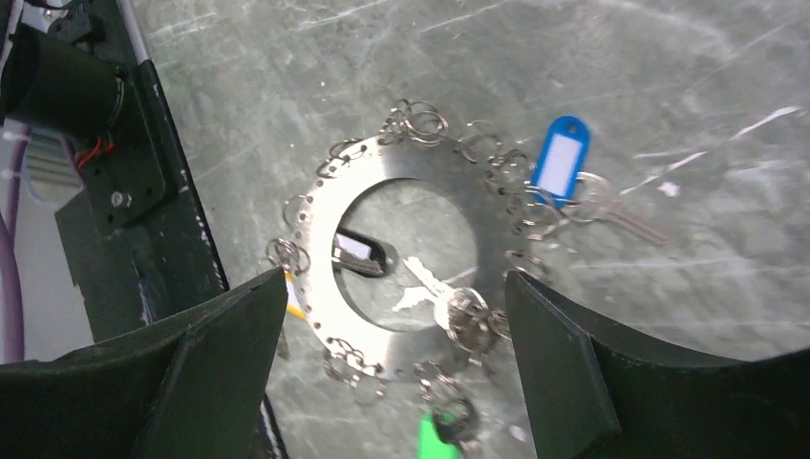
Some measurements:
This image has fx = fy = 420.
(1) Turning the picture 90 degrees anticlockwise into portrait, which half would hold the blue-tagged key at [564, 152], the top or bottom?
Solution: Top.
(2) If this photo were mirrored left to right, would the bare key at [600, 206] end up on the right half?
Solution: No.
